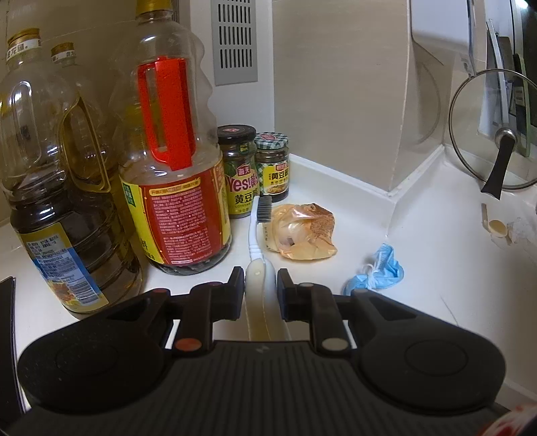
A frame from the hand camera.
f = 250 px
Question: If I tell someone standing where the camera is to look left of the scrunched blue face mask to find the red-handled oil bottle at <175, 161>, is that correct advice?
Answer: Yes.

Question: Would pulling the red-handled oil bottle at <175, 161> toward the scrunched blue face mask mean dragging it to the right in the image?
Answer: Yes.

